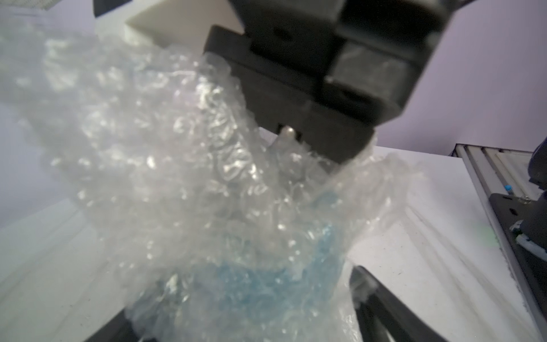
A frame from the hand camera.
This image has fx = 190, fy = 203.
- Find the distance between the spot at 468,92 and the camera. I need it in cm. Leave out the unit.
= 41.3
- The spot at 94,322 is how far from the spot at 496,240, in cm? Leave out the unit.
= 49.5
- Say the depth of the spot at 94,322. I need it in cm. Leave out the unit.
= 20.5
